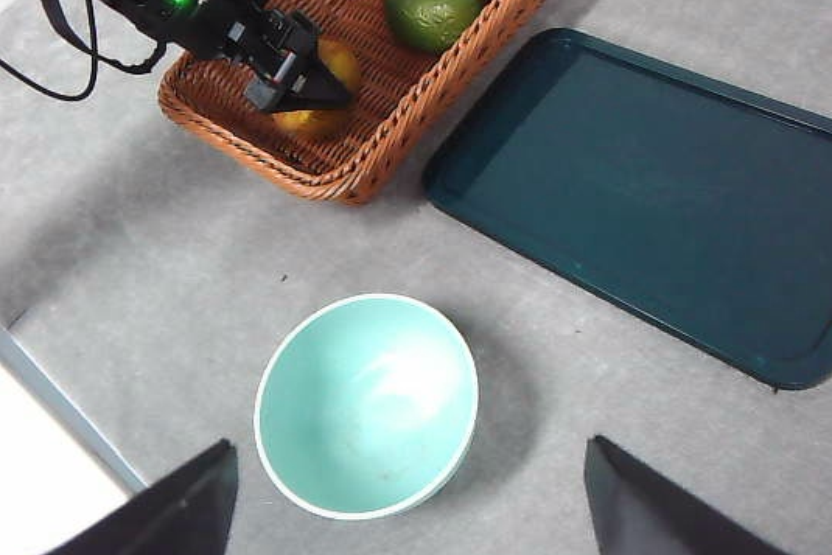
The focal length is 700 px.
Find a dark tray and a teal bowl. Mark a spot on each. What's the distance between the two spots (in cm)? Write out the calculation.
Dark tray: pixel (727, 213), depth ~ 40.6 cm
Teal bowl: pixel (367, 400), depth ~ 41.1 cm
Difference across the image ~ 23.4 cm
Depth difference = 41.1 - 40.6 = 0.5 cm
Distance = sqrt(difference across the image**2 + depth difference**2) = sqrt(23.4**2 + 0.5**2) = 23.4 cm
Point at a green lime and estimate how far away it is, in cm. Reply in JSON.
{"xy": [433, 0], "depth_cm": 46.6}
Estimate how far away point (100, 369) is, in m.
0.479
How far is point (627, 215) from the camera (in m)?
0.422
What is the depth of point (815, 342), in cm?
36.2
